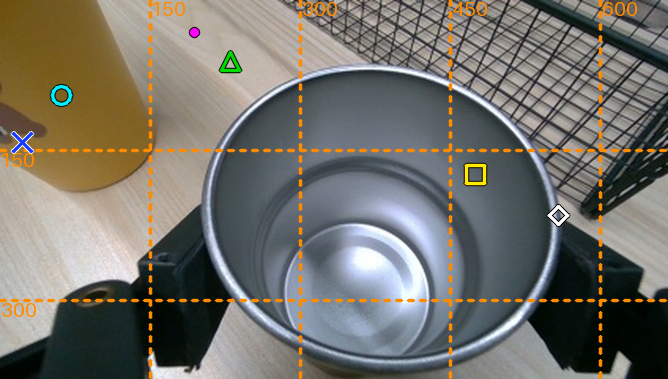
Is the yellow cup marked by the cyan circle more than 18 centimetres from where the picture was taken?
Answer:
no
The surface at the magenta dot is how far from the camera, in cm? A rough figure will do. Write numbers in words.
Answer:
twenty-four centimetres
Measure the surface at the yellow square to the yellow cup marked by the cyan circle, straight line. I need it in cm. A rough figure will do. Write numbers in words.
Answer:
fifteen centimetres
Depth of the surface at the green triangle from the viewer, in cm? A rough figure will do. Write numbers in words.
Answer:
twenty-three centimetres
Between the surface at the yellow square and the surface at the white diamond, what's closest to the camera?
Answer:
the surface at the white diamond
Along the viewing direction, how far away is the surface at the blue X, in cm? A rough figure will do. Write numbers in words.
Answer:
thirteen centimetres
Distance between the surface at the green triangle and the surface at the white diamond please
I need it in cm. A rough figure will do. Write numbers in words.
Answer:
twenty-one centimetres
